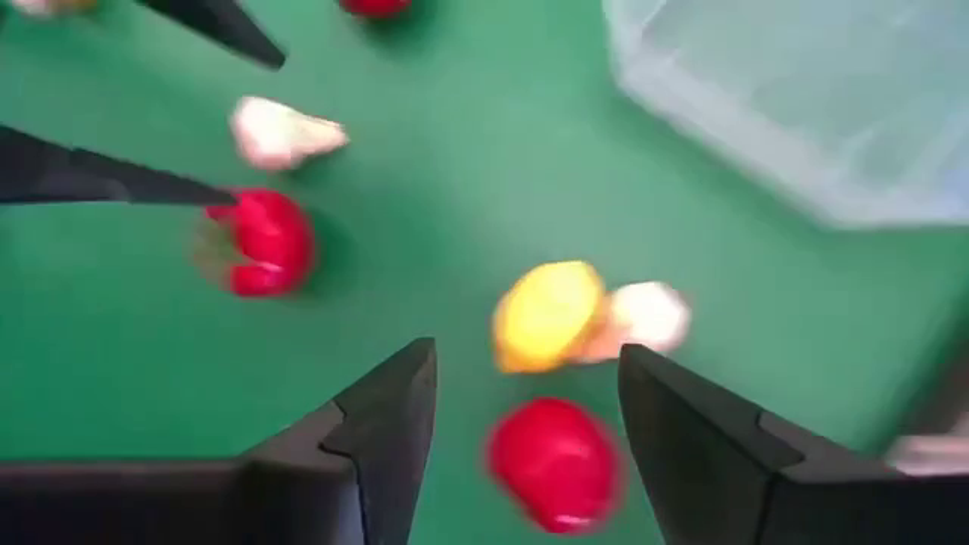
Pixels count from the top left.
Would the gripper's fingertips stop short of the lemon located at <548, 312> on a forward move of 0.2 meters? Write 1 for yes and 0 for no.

0

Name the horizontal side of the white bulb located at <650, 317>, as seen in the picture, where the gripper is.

left

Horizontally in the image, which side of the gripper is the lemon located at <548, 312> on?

right

